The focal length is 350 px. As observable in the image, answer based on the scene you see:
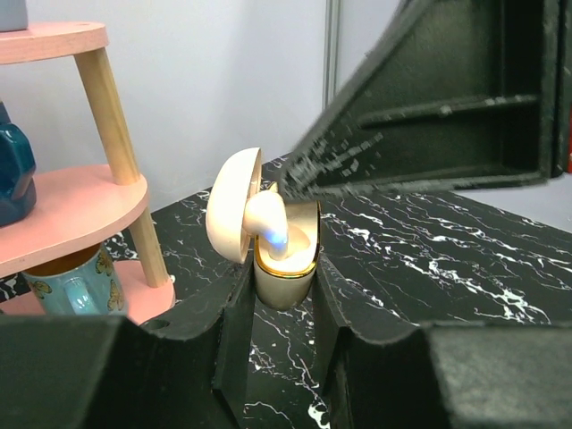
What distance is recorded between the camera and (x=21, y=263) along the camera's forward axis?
0.307 m

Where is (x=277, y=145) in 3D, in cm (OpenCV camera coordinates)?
(-2.6, -19.1, 92.0)

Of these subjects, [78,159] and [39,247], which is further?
[78,159]

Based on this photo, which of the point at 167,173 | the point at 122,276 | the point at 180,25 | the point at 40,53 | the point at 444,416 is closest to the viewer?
the point at 444,416

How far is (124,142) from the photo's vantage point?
0.389 meters

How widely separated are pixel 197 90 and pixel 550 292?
70.0 cm

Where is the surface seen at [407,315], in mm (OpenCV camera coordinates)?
(169, 137, 485)

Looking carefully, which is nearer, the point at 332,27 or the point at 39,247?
the point at 39,247

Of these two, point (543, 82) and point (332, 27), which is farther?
point (332, 27)

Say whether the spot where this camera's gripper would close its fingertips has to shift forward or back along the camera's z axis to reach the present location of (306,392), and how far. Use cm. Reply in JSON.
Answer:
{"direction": "forward", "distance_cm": 24.7}

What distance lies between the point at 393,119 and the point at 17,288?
64.7 centimetres

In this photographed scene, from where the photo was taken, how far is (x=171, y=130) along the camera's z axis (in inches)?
26.87

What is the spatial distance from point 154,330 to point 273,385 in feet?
1.250

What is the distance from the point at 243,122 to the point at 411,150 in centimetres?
73.9

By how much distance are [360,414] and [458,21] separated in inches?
4.05

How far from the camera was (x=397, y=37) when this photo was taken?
97 mm

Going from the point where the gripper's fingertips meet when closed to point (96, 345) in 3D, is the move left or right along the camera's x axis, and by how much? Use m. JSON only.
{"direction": "left", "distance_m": 0.016}

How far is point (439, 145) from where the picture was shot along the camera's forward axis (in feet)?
0.351

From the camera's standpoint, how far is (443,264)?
0.572 metres

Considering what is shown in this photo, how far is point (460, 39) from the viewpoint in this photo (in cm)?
9.8

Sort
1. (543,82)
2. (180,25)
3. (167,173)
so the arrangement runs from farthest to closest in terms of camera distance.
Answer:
(167,173) → (180,25) → (543,82)

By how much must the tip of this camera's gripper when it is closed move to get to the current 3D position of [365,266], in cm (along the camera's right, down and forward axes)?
(12.9, 6.1, 42.2)

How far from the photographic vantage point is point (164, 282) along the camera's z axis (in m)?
0.502

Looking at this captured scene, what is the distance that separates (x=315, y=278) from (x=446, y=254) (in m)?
0.545

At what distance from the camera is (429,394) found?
36 millimetres

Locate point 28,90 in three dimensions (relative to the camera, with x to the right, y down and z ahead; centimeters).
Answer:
(-37.4, -18.4, 49.8)

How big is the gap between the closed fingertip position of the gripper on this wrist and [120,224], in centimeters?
26.7
